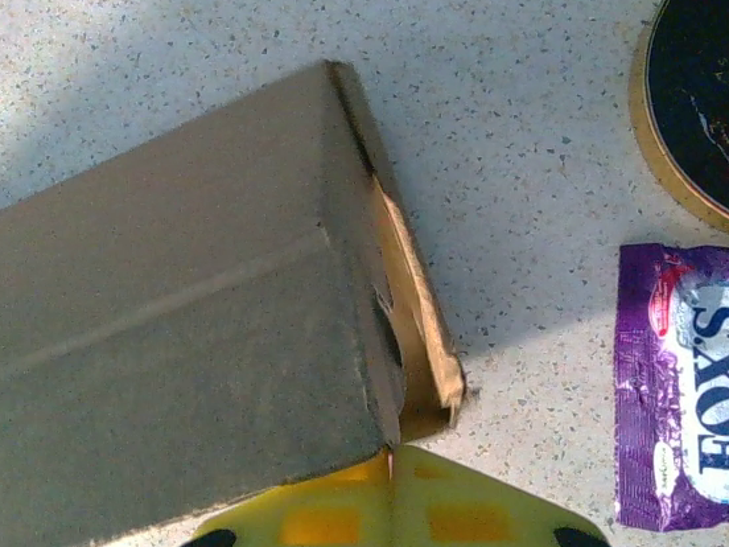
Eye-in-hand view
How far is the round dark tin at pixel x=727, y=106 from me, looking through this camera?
Approx. 22.6 cm.

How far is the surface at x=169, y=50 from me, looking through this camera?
Approx. 30.8 cm.

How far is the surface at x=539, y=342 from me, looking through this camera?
Approx. 25.8 cm.

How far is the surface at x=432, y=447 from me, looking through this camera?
Approx. 26.8 cm.

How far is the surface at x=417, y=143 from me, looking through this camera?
Approx. 27.5 cm.

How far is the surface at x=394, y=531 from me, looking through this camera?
Approx. 6.3 cm.

